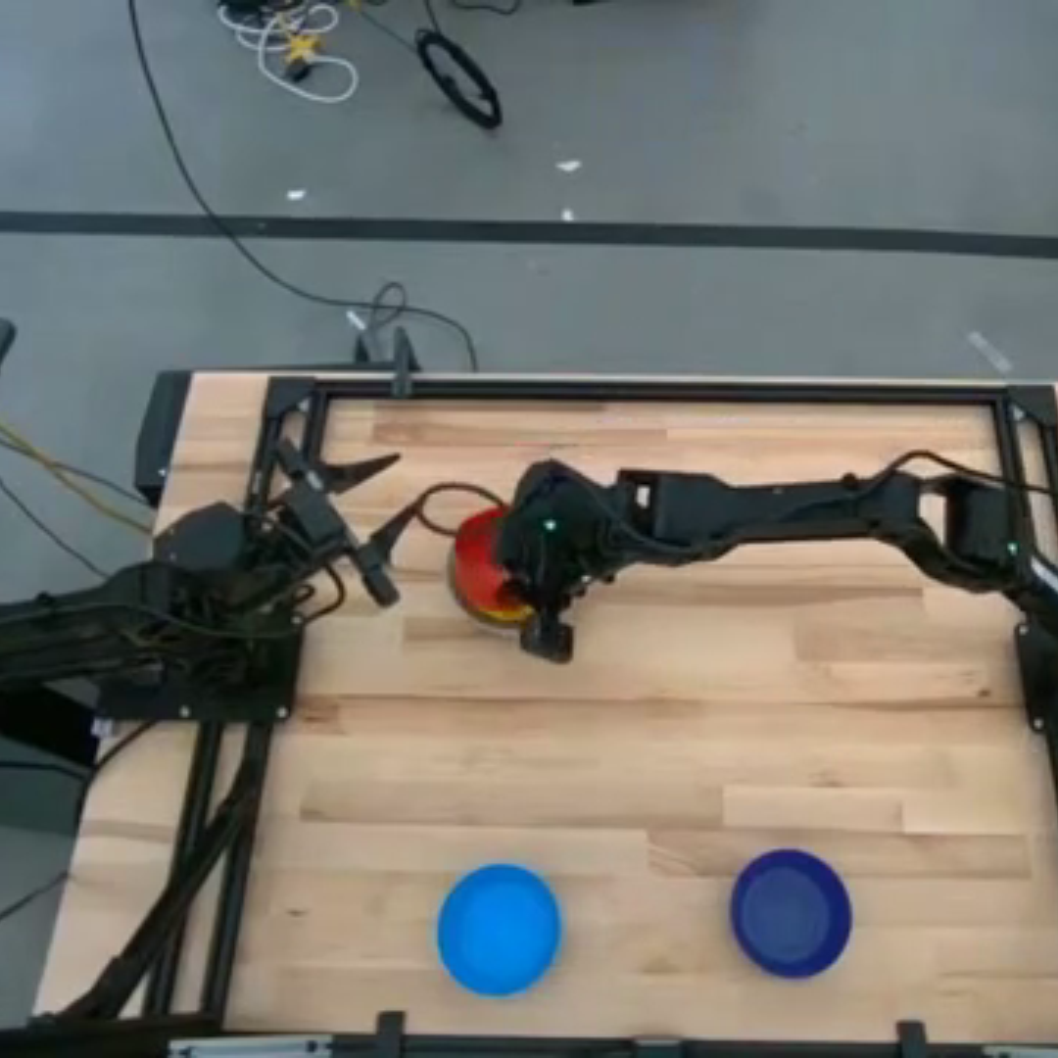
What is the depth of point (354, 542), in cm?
88.5
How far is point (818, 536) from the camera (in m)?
0.770
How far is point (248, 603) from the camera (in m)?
0.840
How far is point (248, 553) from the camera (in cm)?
79.4
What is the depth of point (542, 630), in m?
0.869
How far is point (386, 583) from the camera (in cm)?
85.9
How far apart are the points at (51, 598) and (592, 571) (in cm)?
47.8
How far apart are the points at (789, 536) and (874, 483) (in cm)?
8.3
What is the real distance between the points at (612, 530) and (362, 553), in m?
0.242
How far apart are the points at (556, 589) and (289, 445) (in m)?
0.280
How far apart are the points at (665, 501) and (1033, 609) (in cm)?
34.6
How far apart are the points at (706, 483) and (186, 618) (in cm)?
46.5
